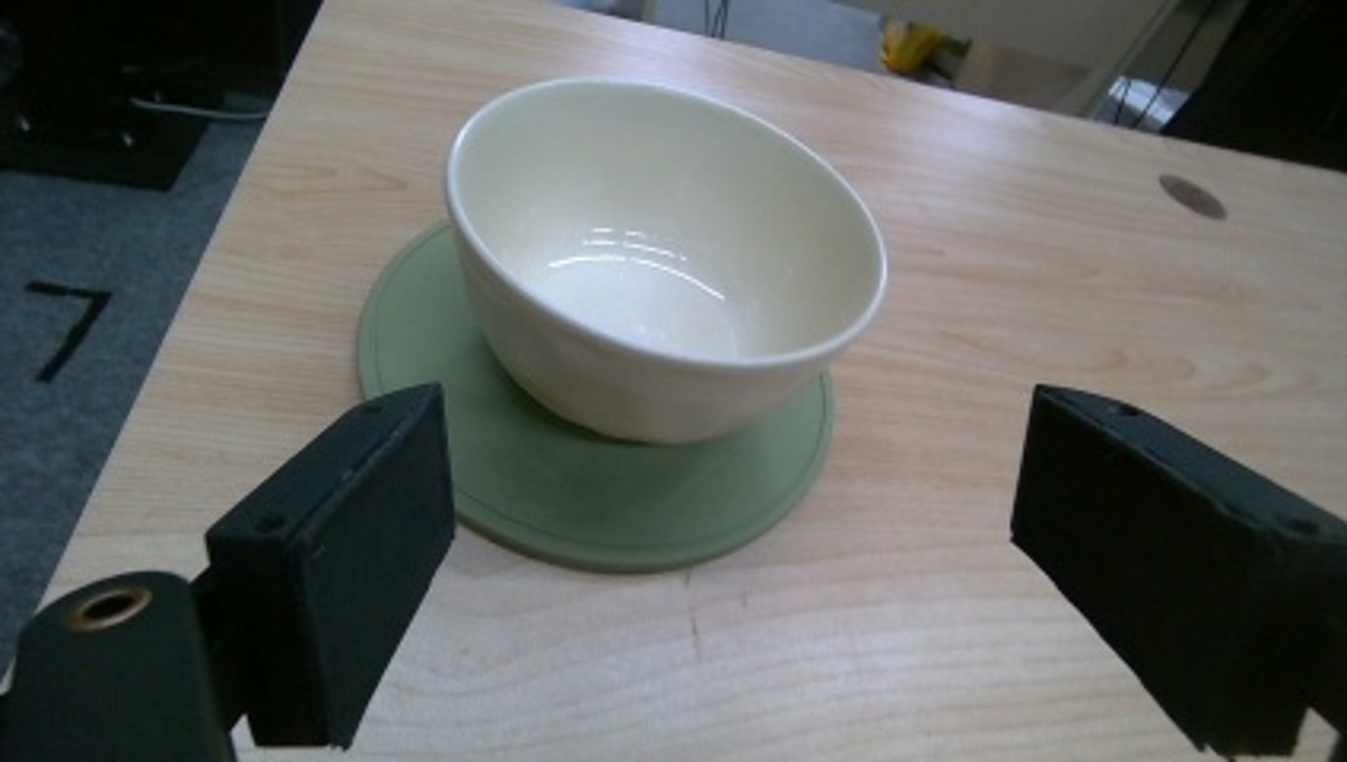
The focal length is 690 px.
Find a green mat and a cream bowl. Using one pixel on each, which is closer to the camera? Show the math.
Green mat: pixel (586, 493), depth ≈ 19.5 cm
Cream bowl: pixel (668, 255), depth ≈ 24.8 cm
Comparison: 19.5 < 24.8
Closer: green mat
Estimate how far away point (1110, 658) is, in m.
0.211
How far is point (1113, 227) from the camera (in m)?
0.404
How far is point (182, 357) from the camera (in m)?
0.194
